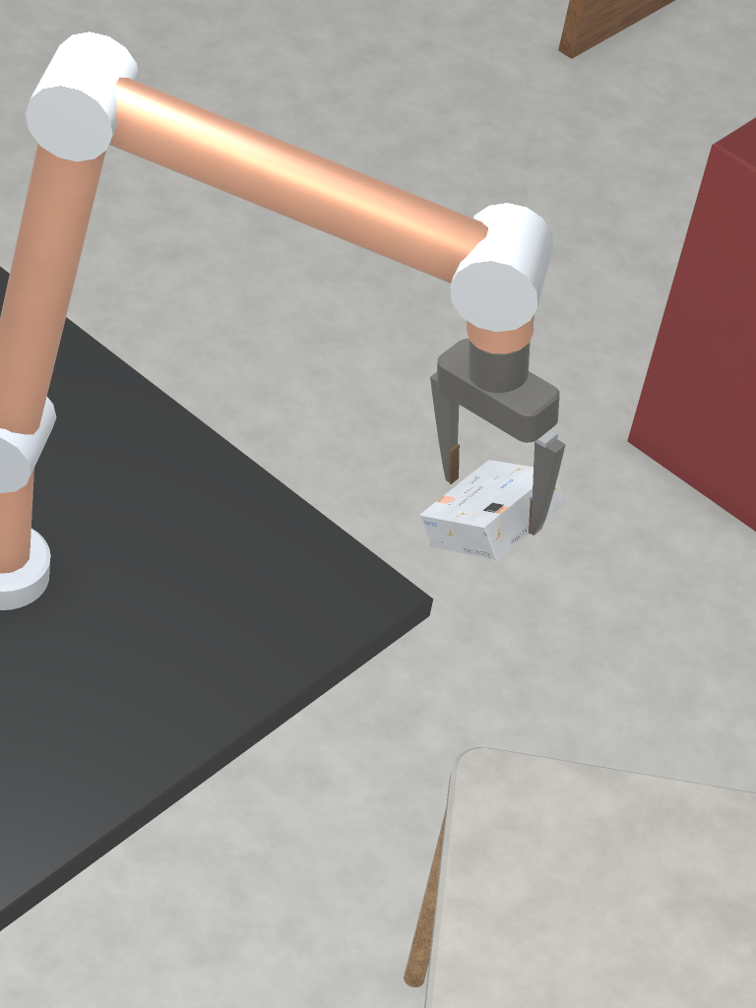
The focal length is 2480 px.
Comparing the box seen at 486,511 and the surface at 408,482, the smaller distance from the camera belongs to the box seen at 486,511.
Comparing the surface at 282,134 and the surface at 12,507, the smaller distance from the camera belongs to the surface at 12,507.
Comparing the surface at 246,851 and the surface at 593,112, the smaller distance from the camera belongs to the surface at 246,851.
